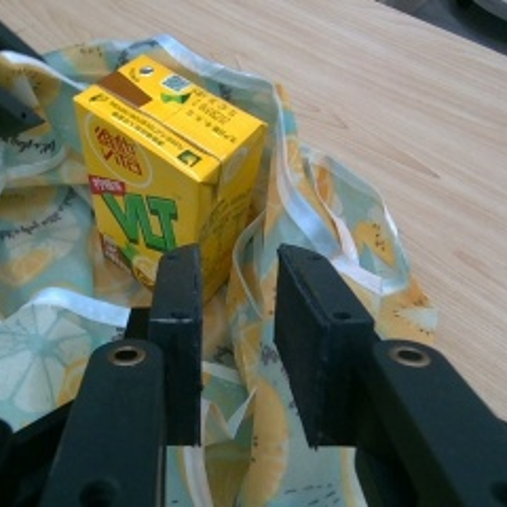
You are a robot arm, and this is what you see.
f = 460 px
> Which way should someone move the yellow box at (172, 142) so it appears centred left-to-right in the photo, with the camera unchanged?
right
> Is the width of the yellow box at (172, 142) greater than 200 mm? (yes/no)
no
